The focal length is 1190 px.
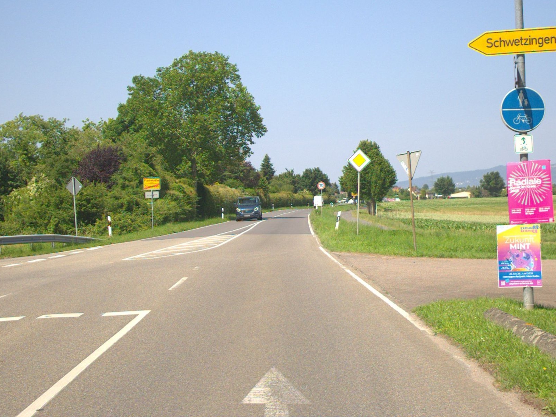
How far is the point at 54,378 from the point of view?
9.99 meters

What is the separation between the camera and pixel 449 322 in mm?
13033

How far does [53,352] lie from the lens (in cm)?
1199

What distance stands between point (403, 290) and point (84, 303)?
16.5 ft

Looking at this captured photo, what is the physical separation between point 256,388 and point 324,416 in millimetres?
1287

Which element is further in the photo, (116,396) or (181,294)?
(181,294)

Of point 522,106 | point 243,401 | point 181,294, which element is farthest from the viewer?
point 181,294

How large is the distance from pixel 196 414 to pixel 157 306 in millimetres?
8432

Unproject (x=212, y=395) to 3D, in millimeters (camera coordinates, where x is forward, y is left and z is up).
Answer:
(9018, 492, -1409)

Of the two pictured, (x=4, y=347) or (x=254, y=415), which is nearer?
(x=254, y=415)

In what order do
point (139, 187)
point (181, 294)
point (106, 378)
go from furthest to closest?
point (139, 187), point (181, 294), point (106, 378)

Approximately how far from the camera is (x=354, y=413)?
27.0 feet

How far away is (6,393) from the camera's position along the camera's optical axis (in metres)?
9.43

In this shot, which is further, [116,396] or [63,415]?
[116,396]

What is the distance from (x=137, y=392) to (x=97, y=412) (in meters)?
0.93

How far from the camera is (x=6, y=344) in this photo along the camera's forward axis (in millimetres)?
12732

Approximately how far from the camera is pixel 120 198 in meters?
75.7

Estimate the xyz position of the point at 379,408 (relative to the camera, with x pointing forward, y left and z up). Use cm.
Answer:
(842, -72, -141)

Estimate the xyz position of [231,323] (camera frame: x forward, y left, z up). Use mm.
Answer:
(14168, 556, -1357)

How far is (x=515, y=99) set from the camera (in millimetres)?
15946

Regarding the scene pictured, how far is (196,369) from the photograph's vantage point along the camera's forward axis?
34.3 feet

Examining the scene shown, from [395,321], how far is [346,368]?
3.74 m

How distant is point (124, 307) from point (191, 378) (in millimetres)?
7025
